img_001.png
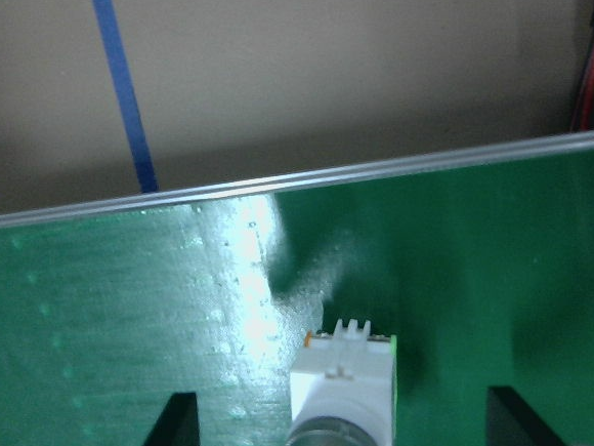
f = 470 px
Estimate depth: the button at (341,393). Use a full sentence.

The estimated depth of the button at (341,393) from the camera is 14.4 cm.

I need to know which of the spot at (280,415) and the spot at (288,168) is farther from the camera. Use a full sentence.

Measured from the camera, the farther of the spot at (280,415) and the spot at (288,168) is the spot at (288,168).

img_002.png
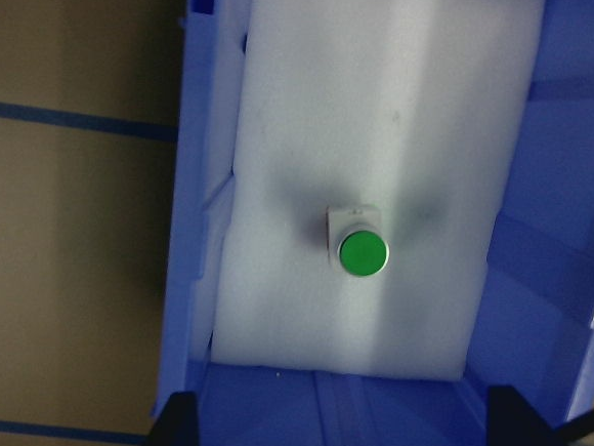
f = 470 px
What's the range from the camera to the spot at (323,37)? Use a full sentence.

From the look of it, the spot at (323,37) is 30.6 cm from the camera.

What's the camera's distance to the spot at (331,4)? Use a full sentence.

The spot at (331,4) is at a depth of 30.1 cm.

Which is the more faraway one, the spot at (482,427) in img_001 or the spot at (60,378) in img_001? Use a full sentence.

Looking at the spot at (482,427) in img_001 and the spot at (60,378) in img_001, the one further back is the spot at (60,378) in img_001.

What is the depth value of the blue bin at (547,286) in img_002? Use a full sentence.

The camera sees the blue bin at (547,286) in img_002 at a depth of 28.5 cm.

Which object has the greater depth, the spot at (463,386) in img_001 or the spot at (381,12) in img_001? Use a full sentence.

Between the spot at (463,386) in img_001 and the spot at (381,12) in img_001, the object deeper in the scene is the spot at (381,12) in img_001.

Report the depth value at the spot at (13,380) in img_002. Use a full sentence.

The range from the camera to the spot at (13,380) in img_002 is 36.3 cm.

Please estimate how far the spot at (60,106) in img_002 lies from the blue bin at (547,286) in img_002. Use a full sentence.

Measured point to point, the spot at (60,106) in img_002 and the blue bin at (547,286) in img_002 are 33.1 cm apart.

